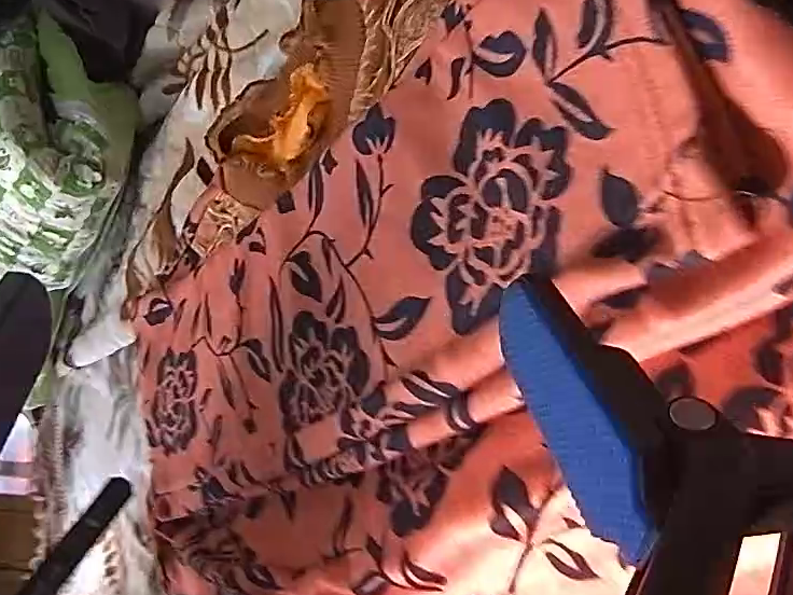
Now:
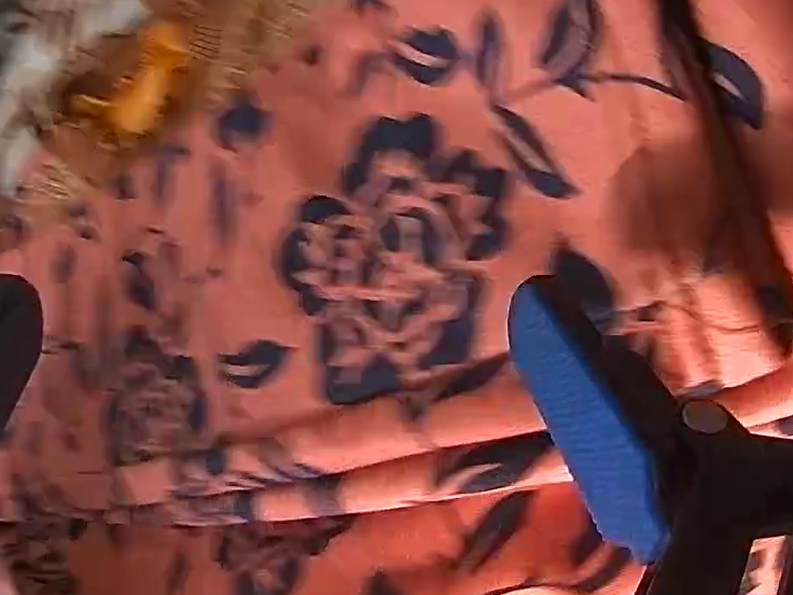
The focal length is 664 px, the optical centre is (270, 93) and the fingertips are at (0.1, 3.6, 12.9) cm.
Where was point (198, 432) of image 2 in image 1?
[360, 386]
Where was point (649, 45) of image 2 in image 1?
[646, 15]
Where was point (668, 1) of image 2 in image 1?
out of view
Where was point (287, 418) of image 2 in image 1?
[427, 352]
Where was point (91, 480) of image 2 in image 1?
[269, 452]
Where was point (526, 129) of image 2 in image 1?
[573, 94]
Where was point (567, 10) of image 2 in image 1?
[590, 0]
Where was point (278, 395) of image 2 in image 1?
[420, 338]
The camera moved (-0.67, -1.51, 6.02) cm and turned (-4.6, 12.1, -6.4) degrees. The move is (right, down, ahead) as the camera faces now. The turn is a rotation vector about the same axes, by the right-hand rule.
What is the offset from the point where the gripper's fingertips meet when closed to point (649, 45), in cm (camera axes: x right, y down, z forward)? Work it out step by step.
Same point in image 1: (646, 15)
Lens distortion: too large to triangulate
Estimated depth ≈ 12.2 cm
Right of the camera ≈ 7.9 cm
Down from the camera ≈ -1.0 cm
Offset = (right, down, depth) − fingertips = (7.9, -1.0, 12.2) − (0.1, 3.6, 12.9) = (7.8, -4.6, -0.7) cm
Would closing now pinch that exact spot? no
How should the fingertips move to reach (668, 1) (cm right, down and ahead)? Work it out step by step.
Same point in image 1: out of view, so can't triangulate
Estimated depth ≈ 12.0 cm
Right of the camera ≈ 8.3 cm
Down from the camera ≈ -1.9 cm
Offset = (right, down, depth) − fingertips = (8.3, -1.9, 12.0) − (0.1, 3.6, 12.9) = (8.2, -5.5, -0.9) cm
Would closing now pinch that exact spot? no
